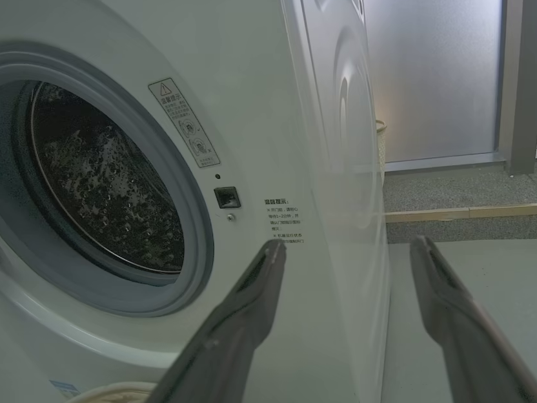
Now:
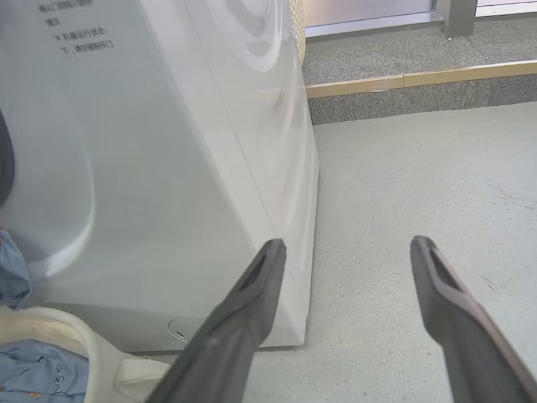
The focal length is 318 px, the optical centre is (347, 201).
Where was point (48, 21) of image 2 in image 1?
[273, 228]
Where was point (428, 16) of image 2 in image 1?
[491, 156]
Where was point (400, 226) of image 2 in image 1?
hidden
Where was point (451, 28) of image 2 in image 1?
[513, 167]
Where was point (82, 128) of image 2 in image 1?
hidden
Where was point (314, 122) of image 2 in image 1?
[388, 242]
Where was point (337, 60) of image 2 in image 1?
[410, 191]
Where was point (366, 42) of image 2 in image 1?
[435, 177]
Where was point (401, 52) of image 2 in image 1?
[466, 187]
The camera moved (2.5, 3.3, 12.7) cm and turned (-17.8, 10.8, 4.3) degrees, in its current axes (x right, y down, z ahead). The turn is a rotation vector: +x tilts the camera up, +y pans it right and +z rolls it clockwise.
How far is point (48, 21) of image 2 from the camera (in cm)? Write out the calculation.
Same point in image 1: (273, 228)
Lens distortion: too large to triangulate
Depth by eye ≈ 15.5 cm
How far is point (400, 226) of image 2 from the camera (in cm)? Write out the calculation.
Same point in image 1: hidden, so can't triangulate
Depth by eye ≈ 64.9 cm
